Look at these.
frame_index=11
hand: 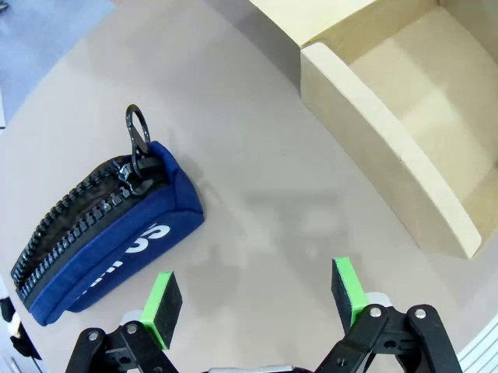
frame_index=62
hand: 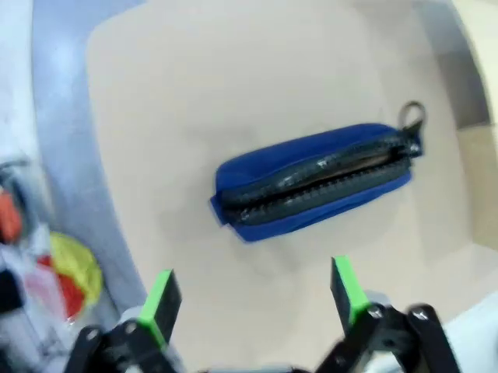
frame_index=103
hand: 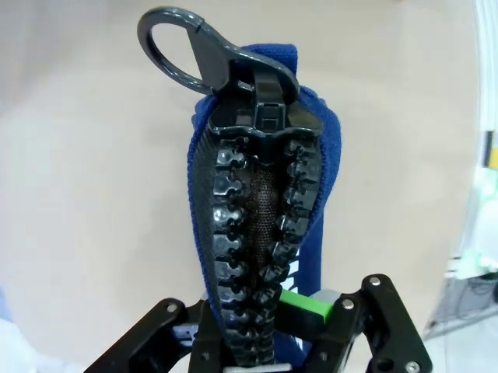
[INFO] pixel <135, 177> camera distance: 24 cm
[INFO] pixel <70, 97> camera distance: 21 cm
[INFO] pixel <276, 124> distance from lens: 8 cm
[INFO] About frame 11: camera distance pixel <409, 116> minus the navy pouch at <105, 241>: 6 cm
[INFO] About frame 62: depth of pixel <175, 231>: 34 cm
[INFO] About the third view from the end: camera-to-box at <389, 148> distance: 16 cm
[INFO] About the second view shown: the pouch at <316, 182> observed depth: 25 cm
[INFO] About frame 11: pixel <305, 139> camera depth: 25 cm
